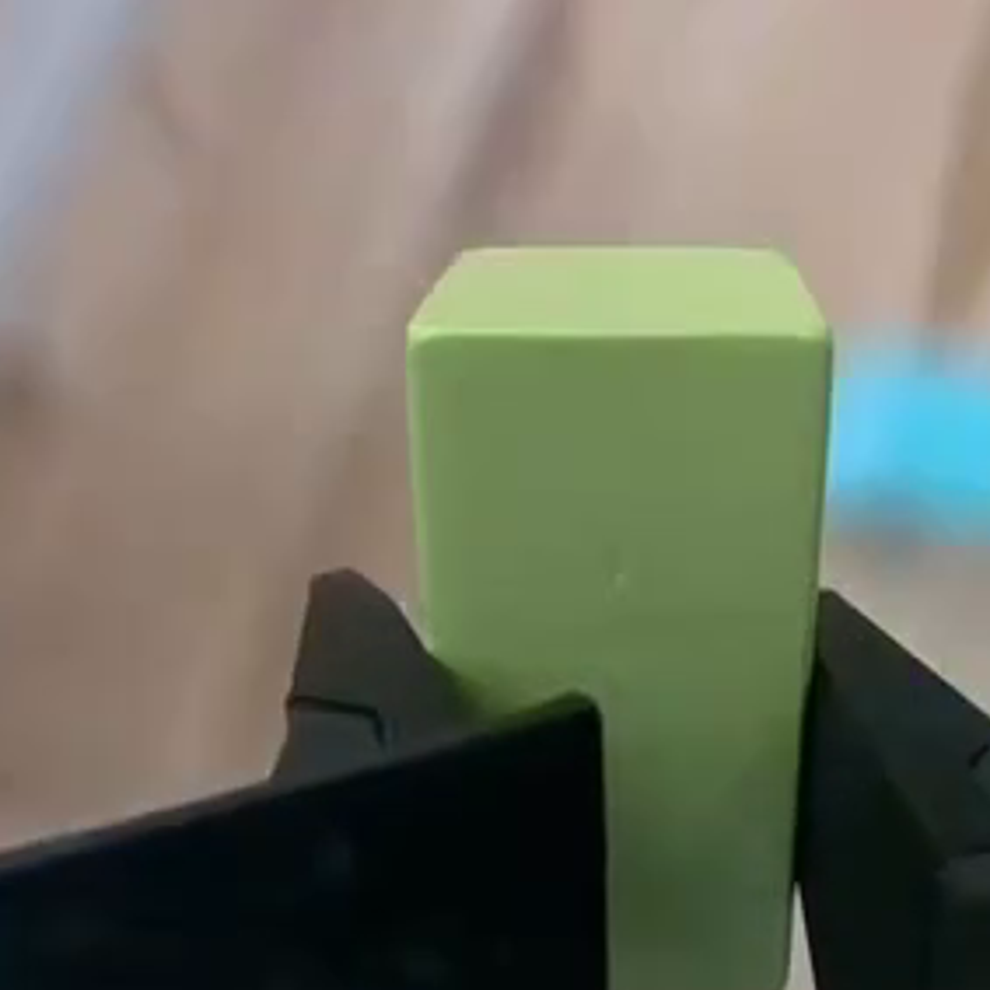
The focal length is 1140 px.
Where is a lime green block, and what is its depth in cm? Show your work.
Position in the image: (617, 365)
Edge pixels: (428, 624), (809, 624)
Size in pixels = 809 - 428 = 381 px
Physical size ≈ 2.8 cm
Distance from the camera = focal length · physical size / size in pixels = 1140 · 2.8 / 381 = 8.4 cm
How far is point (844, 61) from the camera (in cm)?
23.0
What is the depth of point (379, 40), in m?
0.203
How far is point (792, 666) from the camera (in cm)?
8.6
